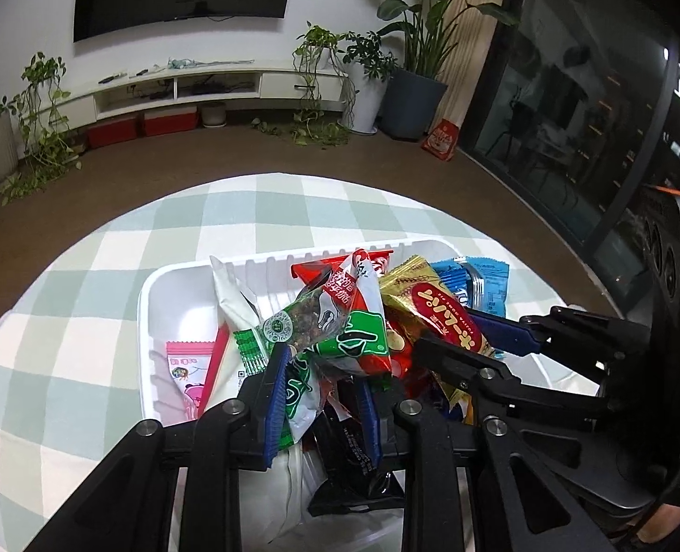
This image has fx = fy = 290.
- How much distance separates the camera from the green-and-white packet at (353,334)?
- 0.10 m
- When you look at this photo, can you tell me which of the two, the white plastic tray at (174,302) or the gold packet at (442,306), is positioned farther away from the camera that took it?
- the white plastic tray
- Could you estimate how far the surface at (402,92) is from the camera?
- 1.60 m
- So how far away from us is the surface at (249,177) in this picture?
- 0.33 m
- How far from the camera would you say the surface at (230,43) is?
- 1.24 m
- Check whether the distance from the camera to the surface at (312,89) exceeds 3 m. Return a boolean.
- false
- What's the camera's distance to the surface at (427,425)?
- 0.07 m
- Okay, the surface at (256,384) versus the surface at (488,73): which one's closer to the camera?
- the surface at (256,384)
